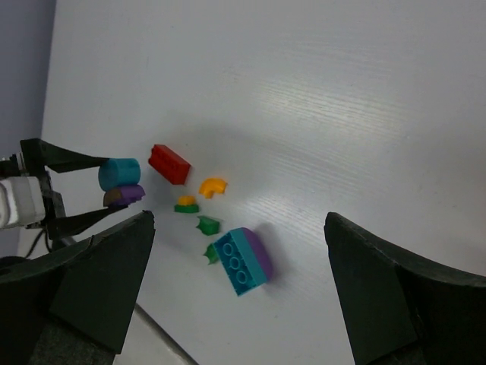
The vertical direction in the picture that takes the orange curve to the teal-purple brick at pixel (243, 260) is down.
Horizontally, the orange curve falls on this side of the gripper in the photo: left
